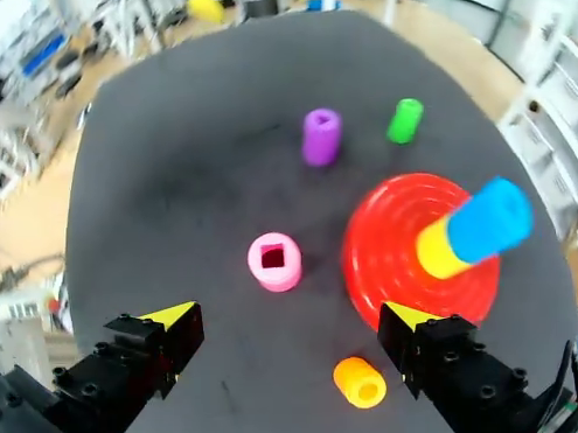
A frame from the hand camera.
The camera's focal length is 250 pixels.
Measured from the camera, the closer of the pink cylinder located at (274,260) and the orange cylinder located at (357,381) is the orange cylinder.
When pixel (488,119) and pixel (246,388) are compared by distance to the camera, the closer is pixel (246,388).
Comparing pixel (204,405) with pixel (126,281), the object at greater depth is pixel (126,281).
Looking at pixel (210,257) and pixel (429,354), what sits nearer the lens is pixel (429,354).
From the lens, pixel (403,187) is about 217mm away.
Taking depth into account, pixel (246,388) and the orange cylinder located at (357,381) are 104mm apart.
